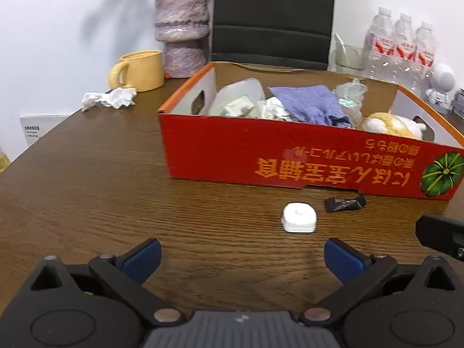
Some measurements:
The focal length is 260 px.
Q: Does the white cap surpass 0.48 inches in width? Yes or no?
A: yes
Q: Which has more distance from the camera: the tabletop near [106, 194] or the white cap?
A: the tabletop
